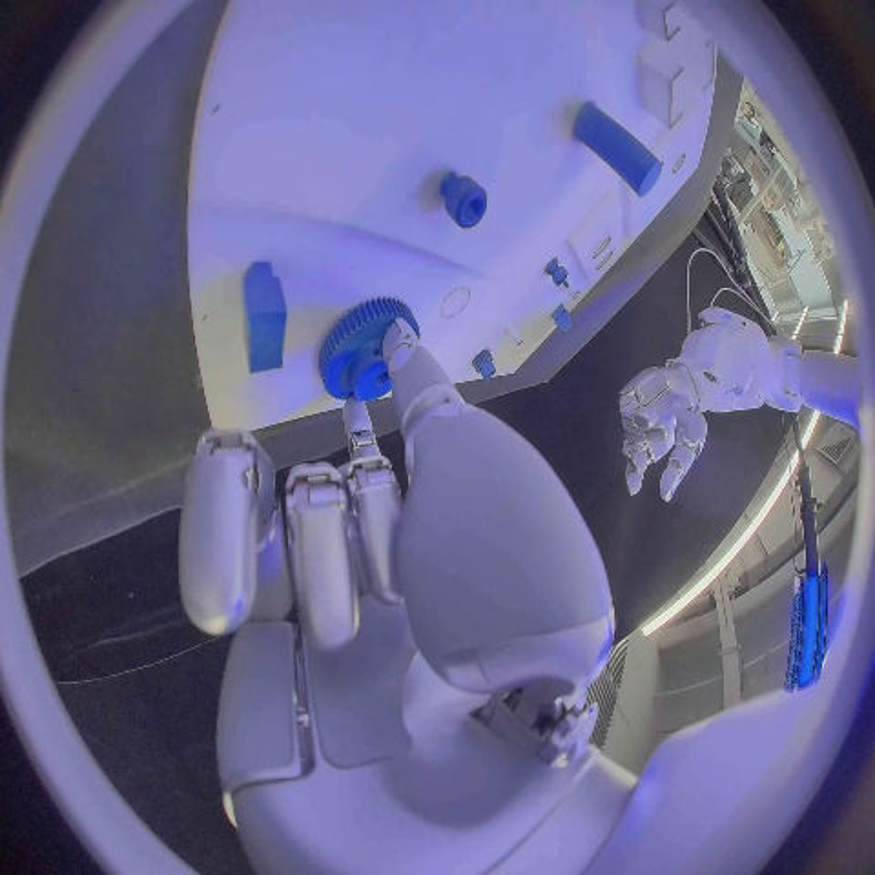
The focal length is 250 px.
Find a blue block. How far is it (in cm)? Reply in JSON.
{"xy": [263, 316], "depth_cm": 5.9}
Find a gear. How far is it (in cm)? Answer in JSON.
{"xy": [363, 349], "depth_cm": 11.9}
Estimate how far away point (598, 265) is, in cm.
20.4
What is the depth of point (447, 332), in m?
0.179
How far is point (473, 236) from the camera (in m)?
0.099
